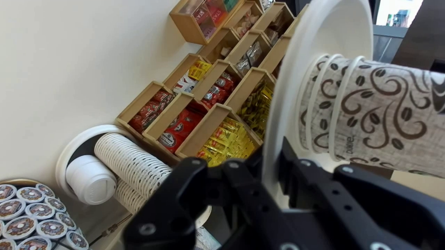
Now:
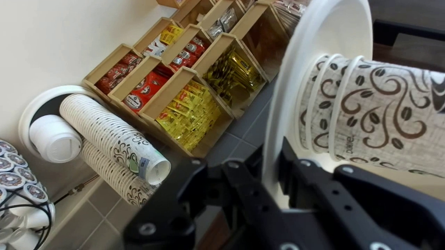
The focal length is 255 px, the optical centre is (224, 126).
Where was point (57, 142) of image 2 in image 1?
[94, 184]
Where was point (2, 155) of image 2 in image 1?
[43, 201]
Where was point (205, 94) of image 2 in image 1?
[240, 130]
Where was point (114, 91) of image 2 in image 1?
[149, 129]
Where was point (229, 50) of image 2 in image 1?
[261, 85]
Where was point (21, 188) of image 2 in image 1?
[64, 237]
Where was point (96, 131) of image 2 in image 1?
[134, 172]
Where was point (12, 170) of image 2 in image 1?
[54, 216]
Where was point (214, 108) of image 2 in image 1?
[248, 143]
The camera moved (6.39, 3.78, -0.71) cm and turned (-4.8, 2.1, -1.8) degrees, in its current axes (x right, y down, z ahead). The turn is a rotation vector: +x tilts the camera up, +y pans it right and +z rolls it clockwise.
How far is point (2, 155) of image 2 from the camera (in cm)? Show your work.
Same point in image 1: (43, 201)
Lens distortion: small
Without the rotation = (43, 201) rotated by (4.8, -2.1, 1.8) degrees = (30, 174)
Disparity in x = 30 − 2 = 28 px
Pixels from centre = 30 − 224 = -194 px
Depth = (focal length × move right − pixels from centre × move ahead) / disparity = (255 × 6.39 − (-194) × (-0.71)) / 28 = (1629.45 − 137.74) / 28 = 1491.71 / 28 = 53.3 cm
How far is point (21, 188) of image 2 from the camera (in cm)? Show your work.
Same point in image 1: (64, 237)
Lens distortion: small
Without the rotation = (64, 237) rotated by (4.8, -2.1, 1.8) degrees = (53, 210)
Disparity in x = 53 − 21 = 32 px
Pixels from centre = 53 − 224 = -171 px
Depth = (focal length × move right − pixels from centre × move ahead) / disparity = (255 × 6.39 − (-171) × (-0.71)) / 32 = (1629.45 − 121.41) / 32 = 1508.04 / 32 = 47.1 cm
